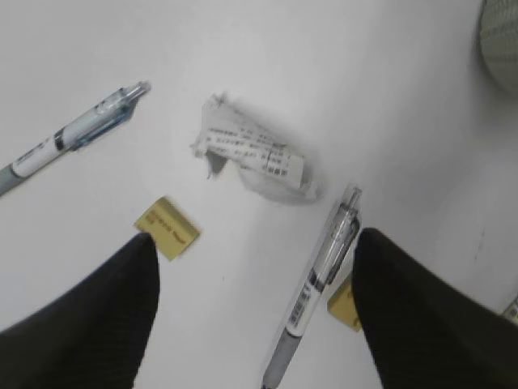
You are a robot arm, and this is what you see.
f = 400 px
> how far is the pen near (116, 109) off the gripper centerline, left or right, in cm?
left: 7.6 cm
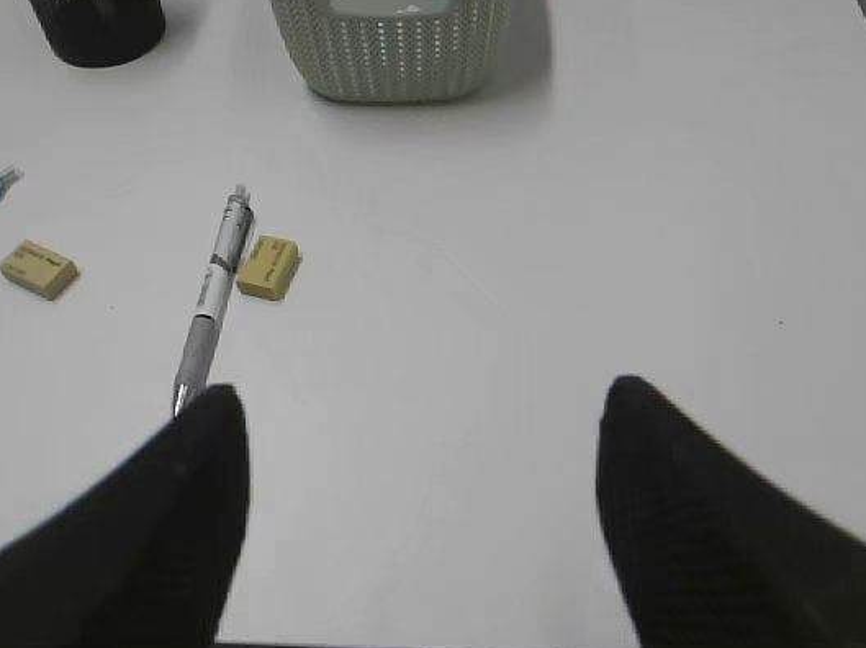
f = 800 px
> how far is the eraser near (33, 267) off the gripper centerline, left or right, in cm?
left: 19.4 cm
